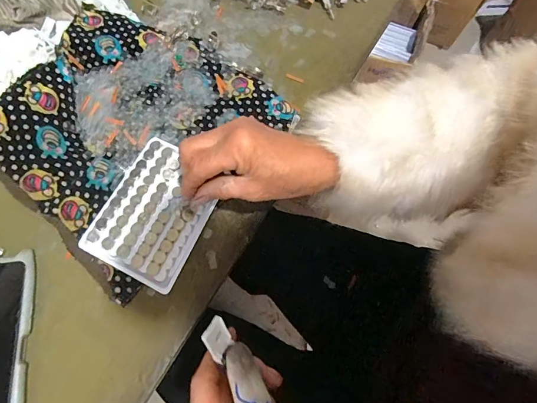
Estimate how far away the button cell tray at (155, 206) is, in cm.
35.9
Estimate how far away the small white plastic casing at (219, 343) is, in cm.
26.9
